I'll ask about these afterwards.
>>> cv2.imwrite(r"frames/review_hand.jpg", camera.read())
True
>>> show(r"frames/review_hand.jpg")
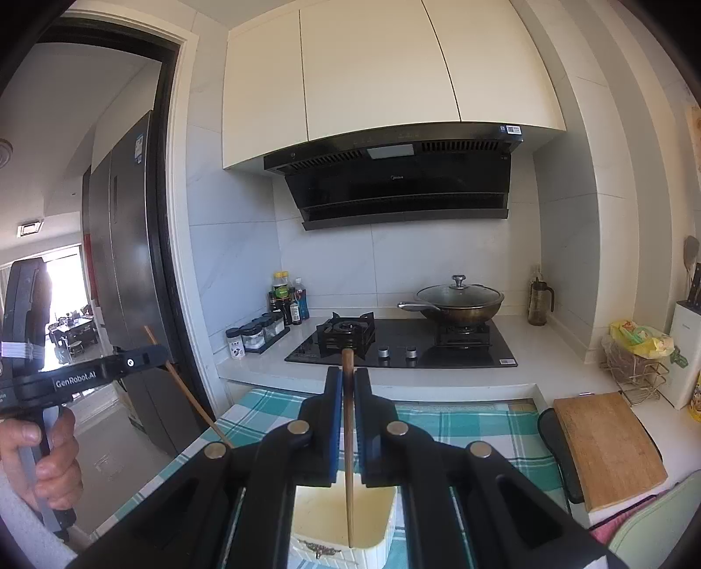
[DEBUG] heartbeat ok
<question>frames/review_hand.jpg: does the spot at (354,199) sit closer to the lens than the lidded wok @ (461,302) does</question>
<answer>No</answer>
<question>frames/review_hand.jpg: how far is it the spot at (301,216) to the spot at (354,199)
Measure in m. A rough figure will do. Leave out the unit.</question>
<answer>0.34</answer>
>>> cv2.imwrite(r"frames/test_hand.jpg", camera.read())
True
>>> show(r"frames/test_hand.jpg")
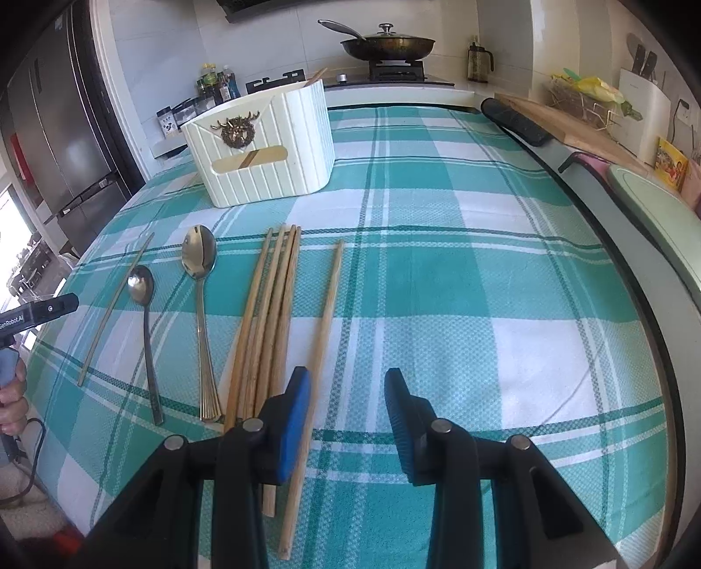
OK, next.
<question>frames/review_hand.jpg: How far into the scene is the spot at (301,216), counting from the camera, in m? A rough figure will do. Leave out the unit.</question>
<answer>1.24</answer>
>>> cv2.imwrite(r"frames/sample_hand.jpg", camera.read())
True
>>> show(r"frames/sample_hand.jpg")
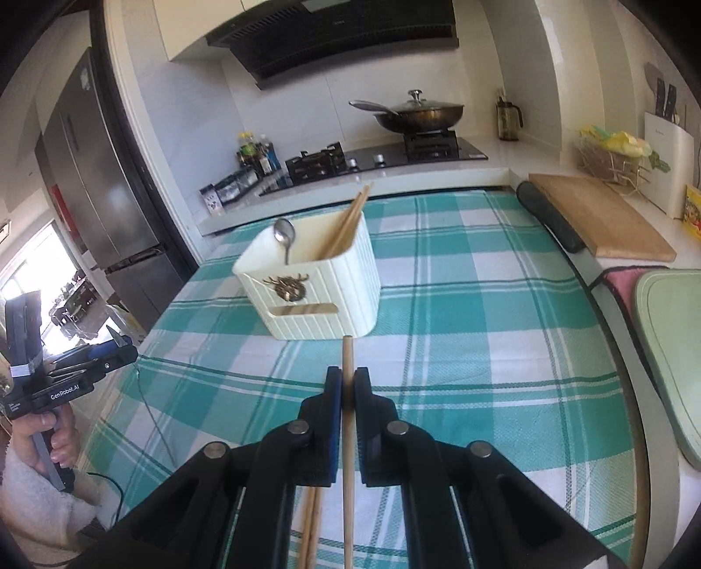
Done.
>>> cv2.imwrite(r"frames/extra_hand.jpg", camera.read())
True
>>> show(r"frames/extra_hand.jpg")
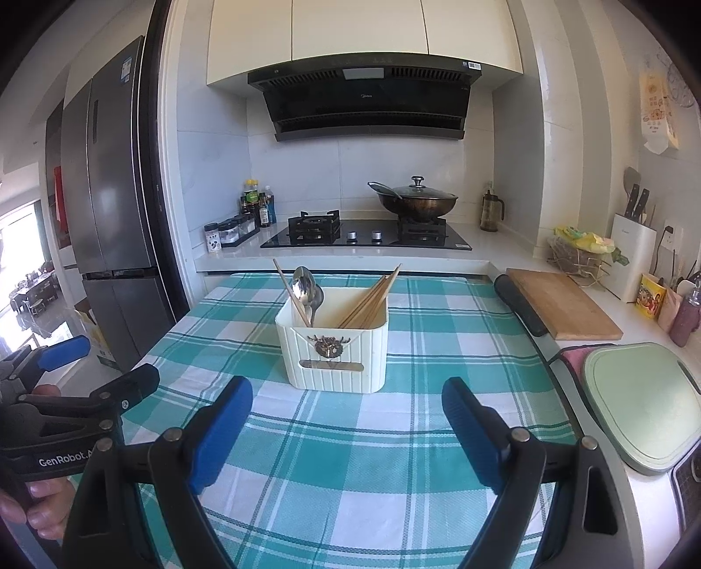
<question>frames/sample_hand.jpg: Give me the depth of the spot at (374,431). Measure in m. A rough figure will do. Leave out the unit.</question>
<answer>0.08</answer>
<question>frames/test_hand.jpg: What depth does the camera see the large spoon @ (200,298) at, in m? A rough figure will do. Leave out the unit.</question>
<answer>0.21</answer>
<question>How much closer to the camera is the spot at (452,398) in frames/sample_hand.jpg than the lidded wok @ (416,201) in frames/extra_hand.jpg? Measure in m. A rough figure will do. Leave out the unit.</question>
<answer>0.61</answer>
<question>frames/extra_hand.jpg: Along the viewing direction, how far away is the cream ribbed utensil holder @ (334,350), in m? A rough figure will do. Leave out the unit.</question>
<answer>0.37</answer>
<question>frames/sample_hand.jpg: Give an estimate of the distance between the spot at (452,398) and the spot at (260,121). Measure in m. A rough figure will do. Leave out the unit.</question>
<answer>1.37</answer>
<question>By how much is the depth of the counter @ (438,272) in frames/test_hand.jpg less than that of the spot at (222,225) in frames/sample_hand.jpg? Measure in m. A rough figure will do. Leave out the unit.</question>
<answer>0.64</answer>
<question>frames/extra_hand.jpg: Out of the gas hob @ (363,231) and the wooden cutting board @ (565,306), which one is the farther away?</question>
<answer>gas hob</answer>
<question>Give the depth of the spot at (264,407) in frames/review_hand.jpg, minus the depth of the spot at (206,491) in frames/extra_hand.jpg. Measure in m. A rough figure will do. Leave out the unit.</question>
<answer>0.47</answer>
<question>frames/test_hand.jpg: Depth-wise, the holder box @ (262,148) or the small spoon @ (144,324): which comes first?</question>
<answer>small spoon</answer>
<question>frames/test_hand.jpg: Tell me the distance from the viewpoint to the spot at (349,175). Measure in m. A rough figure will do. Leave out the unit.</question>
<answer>0.31</answer>
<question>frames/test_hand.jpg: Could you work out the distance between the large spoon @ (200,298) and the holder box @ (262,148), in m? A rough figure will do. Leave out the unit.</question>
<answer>0.17</answer>
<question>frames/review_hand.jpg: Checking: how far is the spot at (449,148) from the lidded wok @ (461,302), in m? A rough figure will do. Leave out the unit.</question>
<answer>0.52</answer>
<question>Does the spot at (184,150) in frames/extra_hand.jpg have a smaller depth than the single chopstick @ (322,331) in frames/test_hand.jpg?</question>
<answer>No</answer>
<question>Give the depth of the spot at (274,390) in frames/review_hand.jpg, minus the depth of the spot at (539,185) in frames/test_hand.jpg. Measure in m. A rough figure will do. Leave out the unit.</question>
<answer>0.54</answer>
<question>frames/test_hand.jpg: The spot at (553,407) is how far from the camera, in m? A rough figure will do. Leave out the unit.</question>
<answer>0.12</answer>
